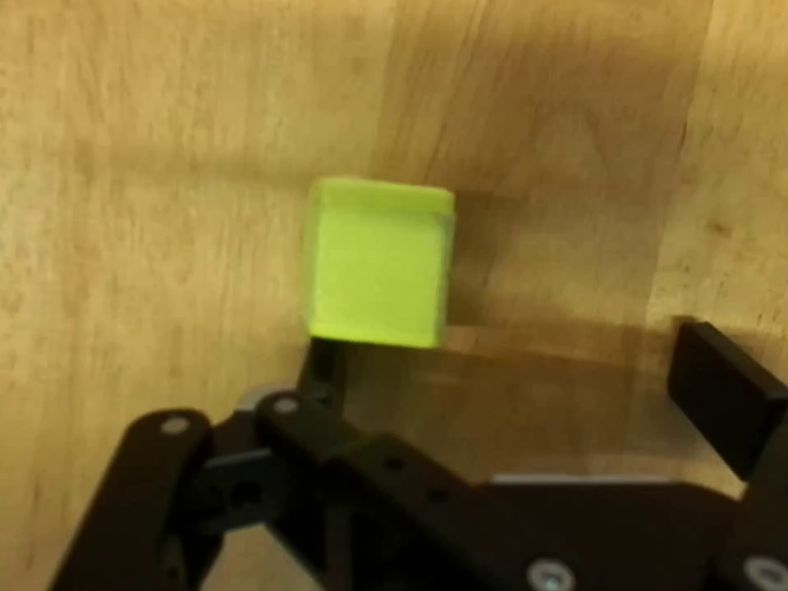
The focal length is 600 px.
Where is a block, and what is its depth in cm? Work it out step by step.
Pixel: (381, 265)
Endpoints: (368, 343), (385, 182)
Size in the image = sqrt((385 - 368)**2 + (343 - 182)**2) = 162 px
Physical size ~ 3.4 cm
Distance = focal length * physical size / size in the image = 600 * 3.4 / 162 = 12.6 cm
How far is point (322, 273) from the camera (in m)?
0.13
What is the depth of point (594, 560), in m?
0.08
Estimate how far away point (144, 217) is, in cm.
15.0
